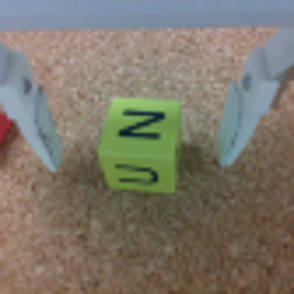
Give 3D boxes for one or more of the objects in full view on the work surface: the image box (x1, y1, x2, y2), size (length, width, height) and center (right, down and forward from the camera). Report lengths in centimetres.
- yellow-green letter cube: [98, 98, 182, 192]; [3.6, 3.3, 3.6]; [-0.1, 0.1, 18.4] cm

